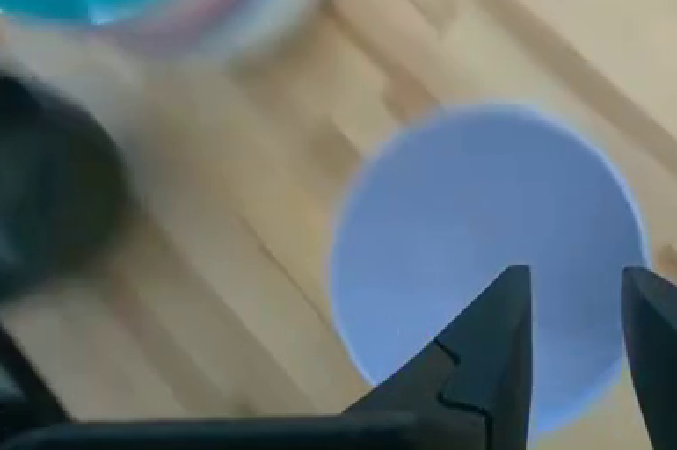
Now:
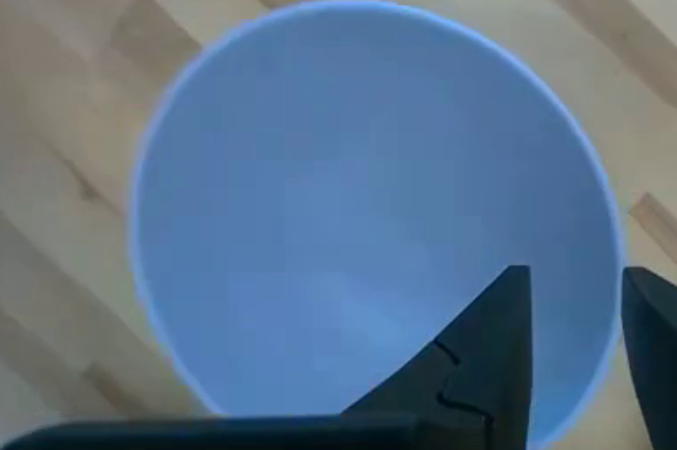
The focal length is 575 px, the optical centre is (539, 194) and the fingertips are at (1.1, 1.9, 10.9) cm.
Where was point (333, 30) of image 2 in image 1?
[463, 129]
